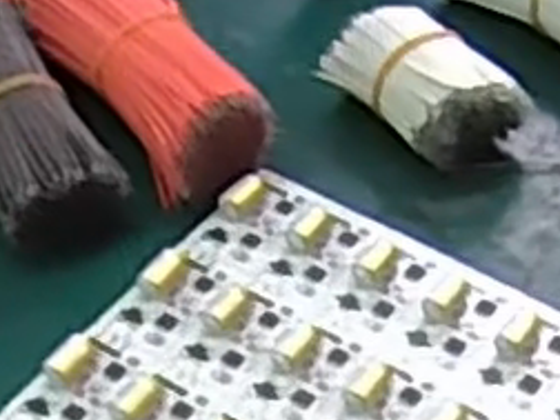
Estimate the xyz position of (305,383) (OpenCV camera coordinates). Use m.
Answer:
(0.006, 0.043, 0.360)

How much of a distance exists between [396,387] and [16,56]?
0.146m

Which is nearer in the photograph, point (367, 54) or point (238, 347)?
point (238, 347)

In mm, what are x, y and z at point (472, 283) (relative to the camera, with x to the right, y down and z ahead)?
(51, 19, 377)

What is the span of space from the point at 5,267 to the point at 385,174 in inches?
4.23

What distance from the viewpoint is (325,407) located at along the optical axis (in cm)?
35.4

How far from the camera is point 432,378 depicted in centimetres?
35.8

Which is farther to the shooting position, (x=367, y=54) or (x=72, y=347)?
(x=367, y=54)

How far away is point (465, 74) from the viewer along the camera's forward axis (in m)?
0.393

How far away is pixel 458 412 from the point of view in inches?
13.58

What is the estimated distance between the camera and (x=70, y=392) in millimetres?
365

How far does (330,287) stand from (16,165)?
0.289 ft

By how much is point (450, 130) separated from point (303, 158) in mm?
47

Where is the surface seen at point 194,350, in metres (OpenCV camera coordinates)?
(-0.022, 0.036, 0.370)

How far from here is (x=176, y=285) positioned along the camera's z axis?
1.258ft

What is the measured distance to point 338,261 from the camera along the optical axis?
386 mm

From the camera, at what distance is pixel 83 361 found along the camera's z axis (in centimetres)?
36.6

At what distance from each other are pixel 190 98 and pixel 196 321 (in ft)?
0.198

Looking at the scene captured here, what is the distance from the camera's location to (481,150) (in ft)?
1.341

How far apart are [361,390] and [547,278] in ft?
0.206
